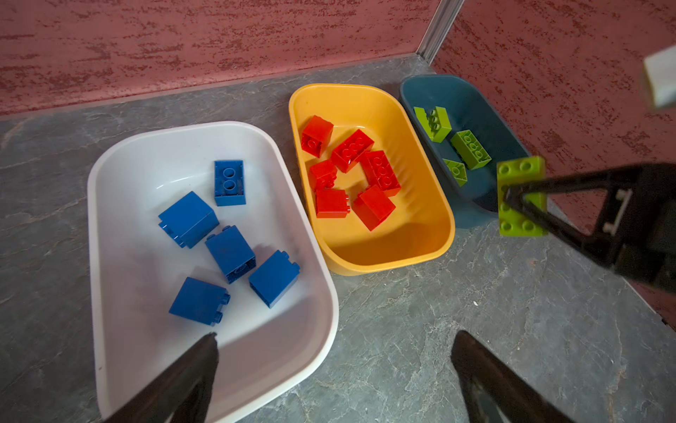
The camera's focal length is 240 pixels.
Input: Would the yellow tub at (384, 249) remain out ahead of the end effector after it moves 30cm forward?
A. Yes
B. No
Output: B
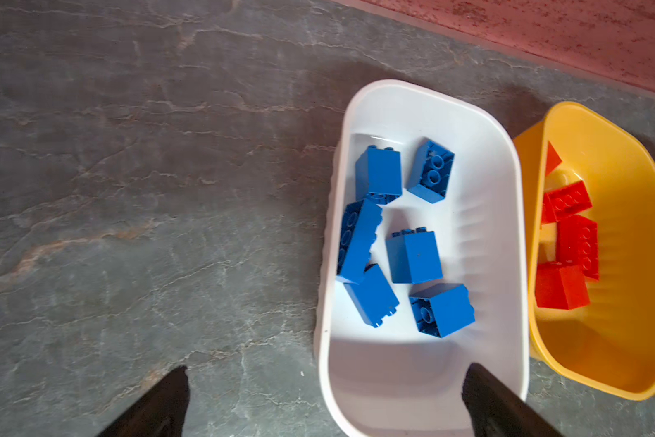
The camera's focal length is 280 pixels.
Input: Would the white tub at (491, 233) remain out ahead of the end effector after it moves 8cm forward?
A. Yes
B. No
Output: A
